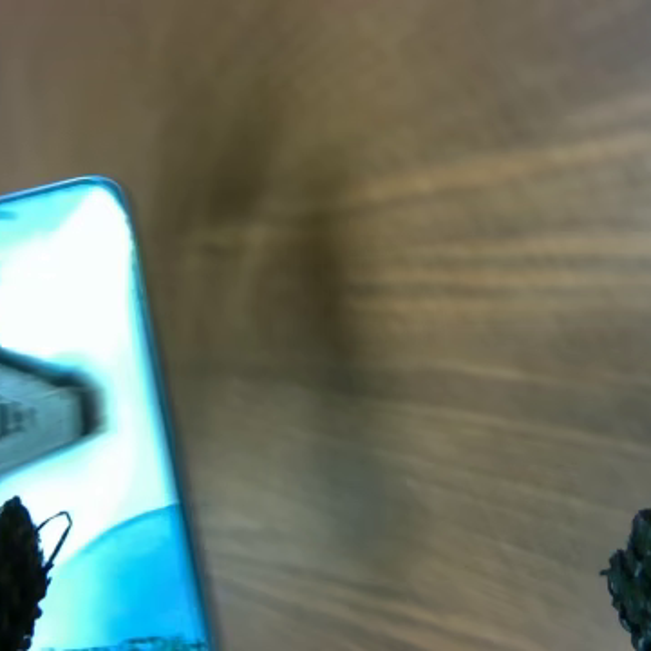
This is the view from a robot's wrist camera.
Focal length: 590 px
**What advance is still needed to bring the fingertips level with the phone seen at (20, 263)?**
About 9.3 centimetres

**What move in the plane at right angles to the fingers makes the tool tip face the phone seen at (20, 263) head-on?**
Left: 9.7 centimetres and up: 1.5 centimetres

